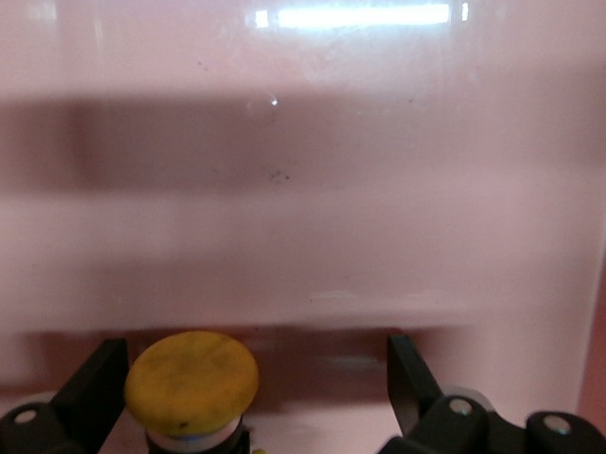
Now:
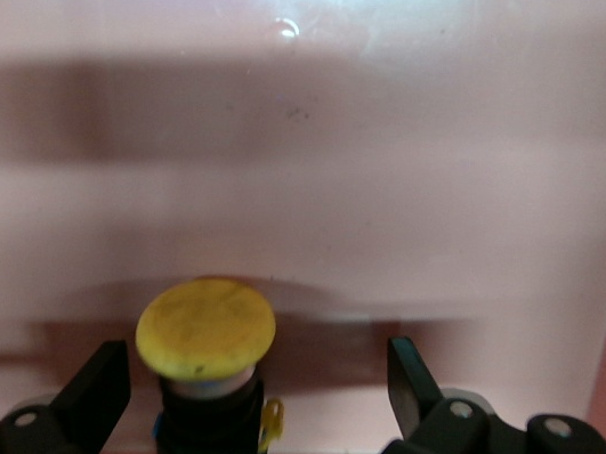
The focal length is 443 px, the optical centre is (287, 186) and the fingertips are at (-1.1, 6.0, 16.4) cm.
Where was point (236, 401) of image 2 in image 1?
out of view
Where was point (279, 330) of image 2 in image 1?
[266, 368]
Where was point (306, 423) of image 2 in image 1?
out of view
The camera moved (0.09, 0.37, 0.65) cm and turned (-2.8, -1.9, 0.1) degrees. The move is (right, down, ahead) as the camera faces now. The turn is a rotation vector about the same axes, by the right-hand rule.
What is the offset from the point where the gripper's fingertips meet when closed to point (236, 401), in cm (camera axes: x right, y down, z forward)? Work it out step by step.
In image 1: out of view, so can't triangulate
Estimated depth ≈ 12.2 cm
Right of the camera = (x − centre x) × depth ÷ focal length = (236 − 287) × 12.2 ÷ 443 = -1.4 cm
Down from the camera = (y − centre y) × depth ÷ focal length = (401 − 186) × 12.2 ÷ 443 = 5.9 cm
Offset = (right, down, depth) − fingertips = (-1.4, 5.9, 12.2) − (-1.1, 6.0, 16.4) = (-0.3, -0.1, -4.2) cm
Between the fingers? maybe
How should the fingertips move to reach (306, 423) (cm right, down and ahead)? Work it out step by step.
In image 1: out of view, so can't triangulate
Estimated depth ≈ 16.0 cm
Right of the camera = (x − centre x) × depth ÷ focal length = (306 − 287) × 16.0 ÷ 443 = 0.7 cm
Down from the camera = (y − centre y) × depth ÷ focal length = (423 − 186) × 16.0 ÷ 443 = 8.6 cm
Offset = (right, down, depth) − fingertips = (0.7, 8.6, 16.0) − (-1.1, 6.0, 16.4) = (1.8, 2.6, -0.4) cm
Between the fingers? no
